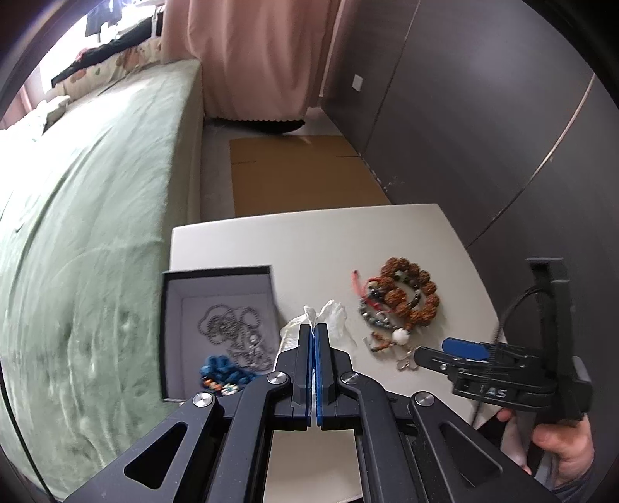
The depth of the open box at 217,272 is 20.2 cm.
The depth of the point at 235,345 is 21.9 cm.
The range offset of the point at 149,334 beyond the point at 409,423 is 14.6 cm.
The z-distance from the camera to the point at 507,266 is 51.8 cm.
The depth of the point at 253,411 is 6.1 cm.
